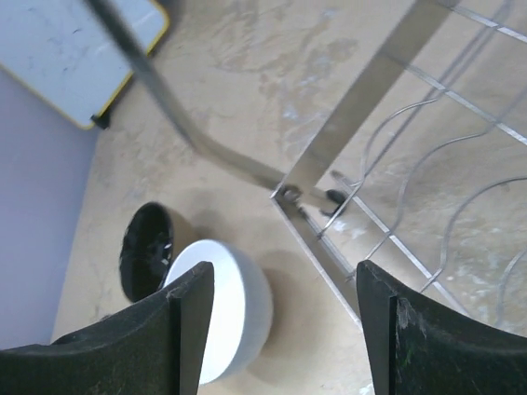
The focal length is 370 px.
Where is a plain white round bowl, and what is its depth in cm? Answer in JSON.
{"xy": [242, 300], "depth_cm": 27.1}
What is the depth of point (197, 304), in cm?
12.1
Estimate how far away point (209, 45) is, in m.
0.499
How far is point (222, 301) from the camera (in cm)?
29.1
